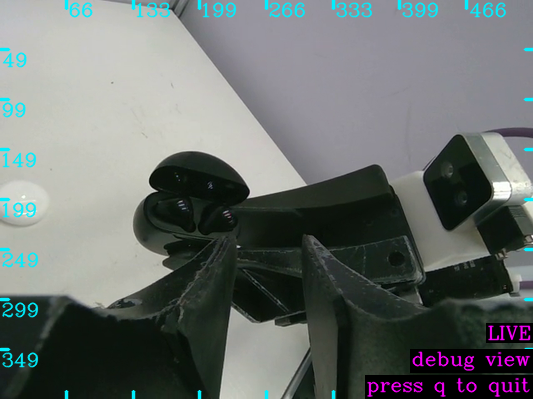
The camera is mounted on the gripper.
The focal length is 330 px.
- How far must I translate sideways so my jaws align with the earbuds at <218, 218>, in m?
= 0.023 to the left
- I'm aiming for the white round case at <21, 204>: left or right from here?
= left
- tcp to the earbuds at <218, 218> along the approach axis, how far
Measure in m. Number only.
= 0.010
